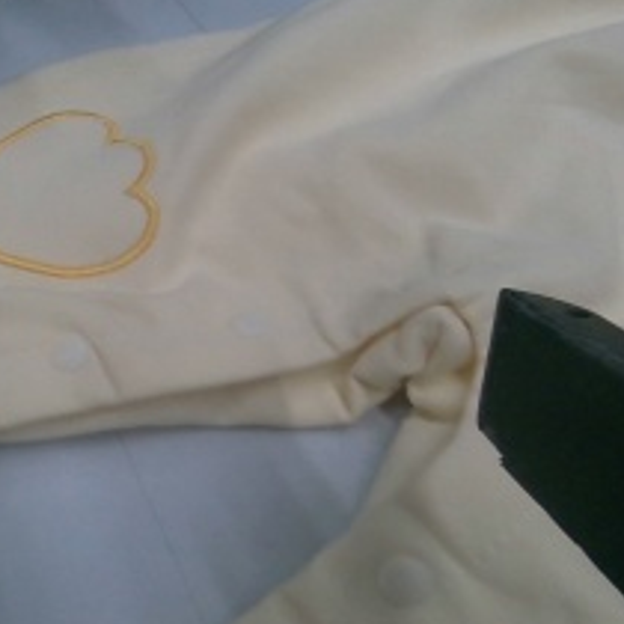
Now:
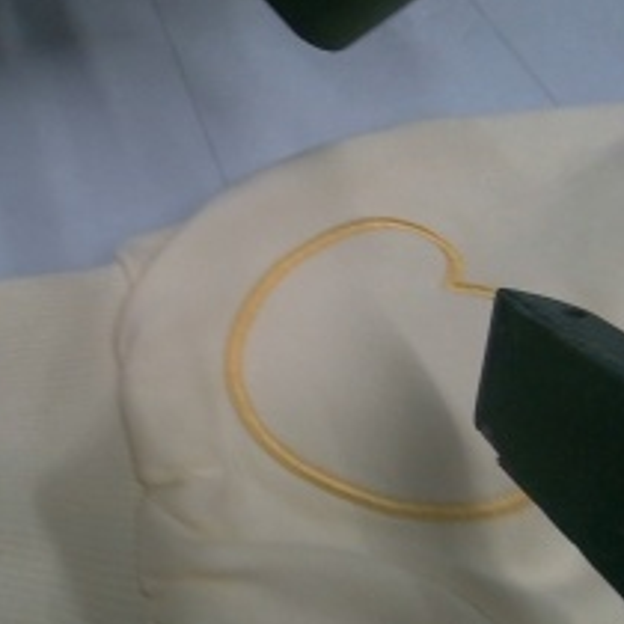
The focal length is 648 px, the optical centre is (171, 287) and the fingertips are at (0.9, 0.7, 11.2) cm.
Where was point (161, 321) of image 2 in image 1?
out of view
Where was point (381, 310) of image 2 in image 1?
[64, 164]
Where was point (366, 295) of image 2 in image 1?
[55, 159]
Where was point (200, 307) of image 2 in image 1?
out of view
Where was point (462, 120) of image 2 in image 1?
[128, 48]
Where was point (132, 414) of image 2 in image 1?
out of view
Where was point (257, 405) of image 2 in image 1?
out of view
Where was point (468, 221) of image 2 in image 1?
[126, 106]
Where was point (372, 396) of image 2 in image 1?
[57, 214]
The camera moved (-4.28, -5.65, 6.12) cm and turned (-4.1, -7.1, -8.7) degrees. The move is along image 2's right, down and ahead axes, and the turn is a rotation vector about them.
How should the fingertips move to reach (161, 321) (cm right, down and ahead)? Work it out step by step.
Match in image 1: out of view, so can't triangulate
Depth by eye ≈ 13.1 cm
Right of the camera = (x − centre x) × depth / focal length = (161 − 171) × 13.1 / 648 = -0.2 cm
Down from the camera = (y − centre y) × depth / focal length = (321 − 287) × 13.1 / 648 = 0.7 cm
From the fingertips = (right, down, depth) − fingertips = (-0.2, 0.7, 13.1) − (0.9, 0.7, 11.2) = (-1.1, 0.0, 1.9) cm
Would closing now pinch that exact spot? no
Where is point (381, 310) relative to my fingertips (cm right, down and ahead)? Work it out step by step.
Match in image 1: (64, 164)
Lens distortion: small
Corrected for the turn = (64, 164) rotated by (4.1, 7.1, 8.7) degrees = (167, 108)
Disparity in x = 167 − 381 = -214 px
Pixels from centre = 167 − 171 = -4 px
Depth = (focal length × move right − pixels from centre × move ahead) / disparity = (648 × (-4.28) − (-4) × 6.12) / (-214) = (-2773.44 − (-24.48)) / (-214) = -2748.96 / (-214) = 12.8 cm
Right of the camera = (x − centre x) × depth / focal length = (381 − 171) × 12.8 / 648 = 4.1 cm
Down from the camera = (y − centre y) × depth / focal length = (310 − 287) × 12.8 / 648 = 0.5 cm
From the fingertips = (right, down, depth) − fingertips = (4.1, 0.5, 12.8) − (0.9, 0.7, 11.2) = (3.2, -0.2, 1.6) cm
Would closing now pinch that exact spot? no
